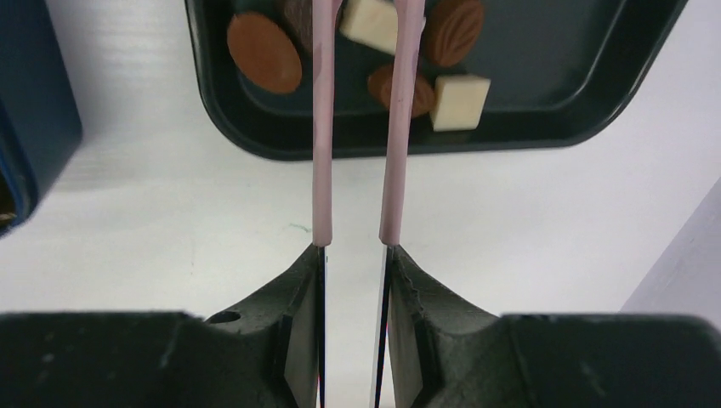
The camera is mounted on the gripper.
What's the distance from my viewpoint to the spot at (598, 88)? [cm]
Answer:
22.5
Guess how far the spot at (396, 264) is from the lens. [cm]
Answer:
11.2
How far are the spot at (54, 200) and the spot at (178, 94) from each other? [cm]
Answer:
8.6
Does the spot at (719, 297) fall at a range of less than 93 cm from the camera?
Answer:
yes
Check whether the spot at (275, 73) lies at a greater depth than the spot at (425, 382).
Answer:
yes
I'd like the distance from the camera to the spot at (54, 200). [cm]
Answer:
18.4
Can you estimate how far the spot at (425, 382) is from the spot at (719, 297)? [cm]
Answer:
49.3
